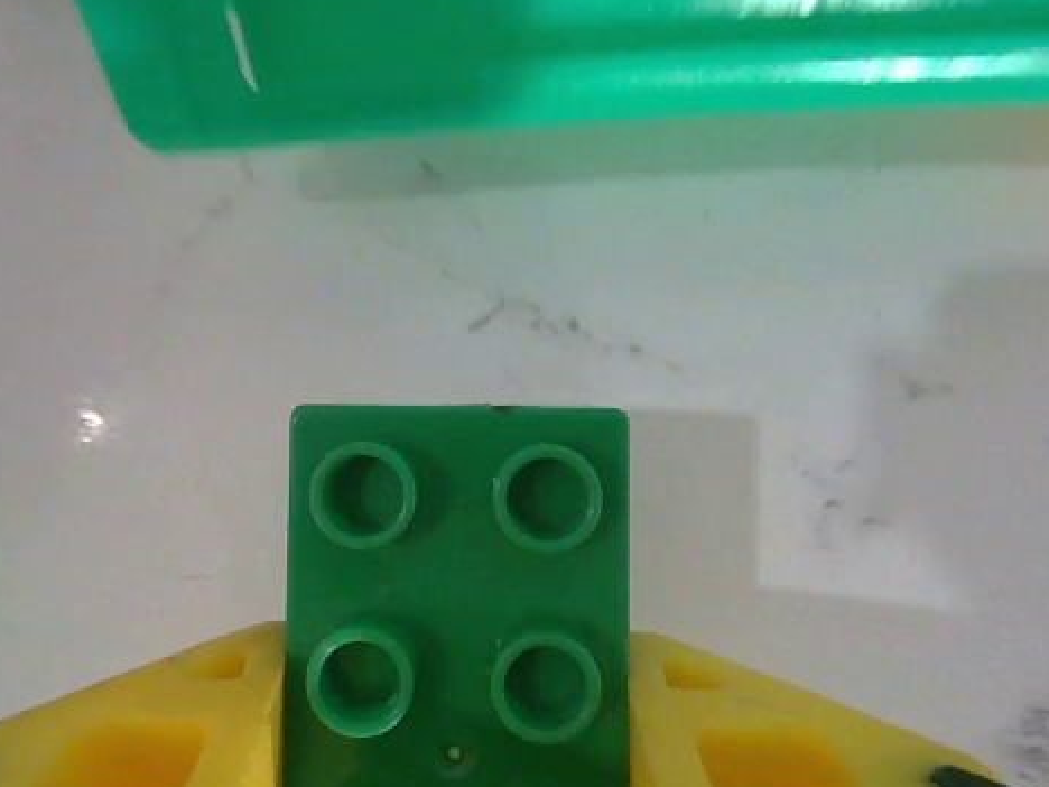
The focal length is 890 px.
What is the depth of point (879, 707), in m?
0.116
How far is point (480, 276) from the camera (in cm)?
12.5
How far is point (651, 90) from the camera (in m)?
0.095
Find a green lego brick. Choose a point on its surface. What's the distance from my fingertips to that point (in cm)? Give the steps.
Where the fingertips would meet: at (455, 681), depth ≈ 9.3 cm
Green lego brick: at (458, 720), depth ≈ 7.9 cm
Ahead = object depth - fingertip depth = 7.9 - 9.3 = -1.4 cm
Right of the fingertips ≈ 0.0 cm
Down from the fingertips ≈ -0.2 cm
Straight-line distance = √(ahead² + right² + down²) = √((-1.4)² + 0.0² + (-0.2)²) = 1.4 cm
